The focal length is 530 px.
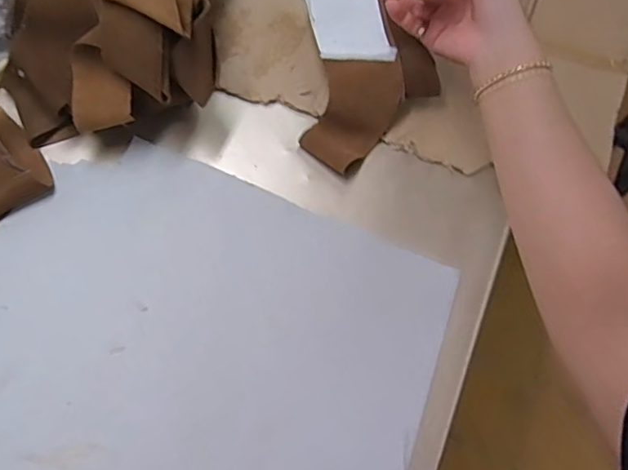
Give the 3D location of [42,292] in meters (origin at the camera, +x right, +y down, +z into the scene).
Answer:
(-0.235, 0.049, 0.434)

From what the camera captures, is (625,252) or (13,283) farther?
(13,283)

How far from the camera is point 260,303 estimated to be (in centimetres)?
45.5

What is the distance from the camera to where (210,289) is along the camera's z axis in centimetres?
45.6

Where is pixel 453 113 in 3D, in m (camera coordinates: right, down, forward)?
(0.141, -0.128, 0.557)

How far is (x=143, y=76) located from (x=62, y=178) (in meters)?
0.135

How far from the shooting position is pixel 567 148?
1.347 feet

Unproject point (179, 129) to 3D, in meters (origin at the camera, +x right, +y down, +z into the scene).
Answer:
(-0.140, -0.110, 0.525)

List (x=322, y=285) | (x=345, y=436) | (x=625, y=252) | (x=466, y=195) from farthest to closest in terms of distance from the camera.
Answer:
(x=466, y=195) > (x=322, y=285) > (x=345, y=436) > (x=625, y=252)

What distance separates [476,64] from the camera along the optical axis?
447 mm

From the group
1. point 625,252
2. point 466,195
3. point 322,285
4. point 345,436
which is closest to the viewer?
point 625,252

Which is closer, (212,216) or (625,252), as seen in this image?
(625,252)

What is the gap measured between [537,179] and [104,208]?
1.211 ft

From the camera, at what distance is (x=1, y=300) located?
0.428 metres

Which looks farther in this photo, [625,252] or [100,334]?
[100,334]

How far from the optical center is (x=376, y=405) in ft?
1.442

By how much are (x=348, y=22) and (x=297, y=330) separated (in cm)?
31.5

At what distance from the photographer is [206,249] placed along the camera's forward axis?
471mm

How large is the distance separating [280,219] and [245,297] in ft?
0.269

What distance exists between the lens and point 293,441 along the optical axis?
16.50 inches

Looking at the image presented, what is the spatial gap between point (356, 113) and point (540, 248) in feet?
0.673

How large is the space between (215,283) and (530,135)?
0.280 metres

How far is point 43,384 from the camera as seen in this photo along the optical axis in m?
0.405
